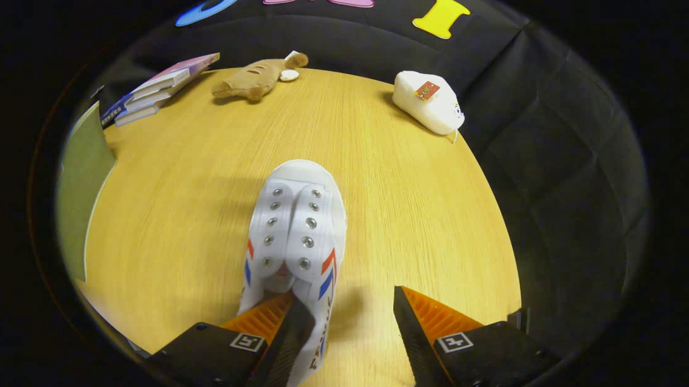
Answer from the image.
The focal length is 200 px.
camera-to-pixel <456, 136> distance	37.8 centimetres
depth at pixel <461, 120>	35.0 centimetres
pixel <208, 175> distance from pixel <461, 120>	46.1 centimetres
pixel <378, 111> camera distance	39.6 centimetres
pixel <197, 179> depth estimate	21.5 centimetres
pixel <435, 79> depth value	33.3 centimetres
